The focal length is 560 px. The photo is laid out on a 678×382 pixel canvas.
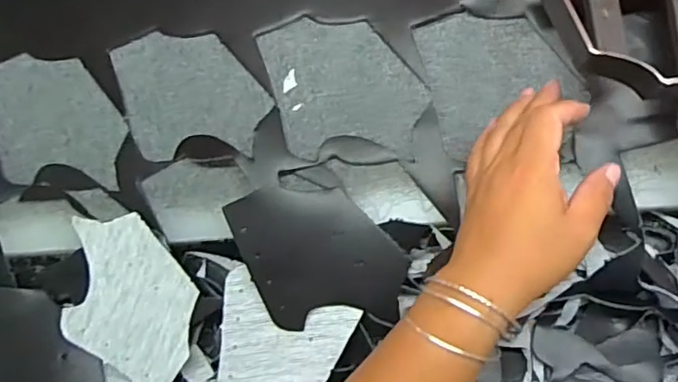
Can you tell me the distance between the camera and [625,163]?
379 mm

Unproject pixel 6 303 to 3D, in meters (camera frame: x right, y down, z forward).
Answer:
(-0.263, 0.092, 0.490)

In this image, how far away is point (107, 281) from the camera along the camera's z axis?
17.93 inches

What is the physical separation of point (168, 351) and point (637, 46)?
0.413 m

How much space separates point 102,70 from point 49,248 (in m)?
0.147

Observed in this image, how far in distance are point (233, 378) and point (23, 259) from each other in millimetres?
216

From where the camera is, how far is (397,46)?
0.431 metres

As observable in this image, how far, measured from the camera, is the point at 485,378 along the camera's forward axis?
39.0 cm

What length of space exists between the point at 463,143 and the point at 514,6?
0.110 meters

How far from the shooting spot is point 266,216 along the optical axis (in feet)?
1.387

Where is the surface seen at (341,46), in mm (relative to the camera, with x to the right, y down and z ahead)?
(5, -111, 444)

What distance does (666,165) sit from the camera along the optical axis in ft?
1.211

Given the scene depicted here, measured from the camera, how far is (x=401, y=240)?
0.405m

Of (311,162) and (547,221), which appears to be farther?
(311,162)

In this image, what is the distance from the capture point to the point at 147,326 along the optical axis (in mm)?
446

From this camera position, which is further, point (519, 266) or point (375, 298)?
point (375, 298)

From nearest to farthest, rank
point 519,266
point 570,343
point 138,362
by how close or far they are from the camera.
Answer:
point 519,266
point 570,343
point 138,362

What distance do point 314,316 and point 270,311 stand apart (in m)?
0.032

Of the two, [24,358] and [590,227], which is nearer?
[590,227]

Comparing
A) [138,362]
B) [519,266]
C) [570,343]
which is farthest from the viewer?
[138,362]

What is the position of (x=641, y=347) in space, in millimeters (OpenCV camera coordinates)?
(219, 114, 375)

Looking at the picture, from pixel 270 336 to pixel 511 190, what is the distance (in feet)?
0.691

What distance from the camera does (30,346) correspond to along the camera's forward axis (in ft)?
1.557
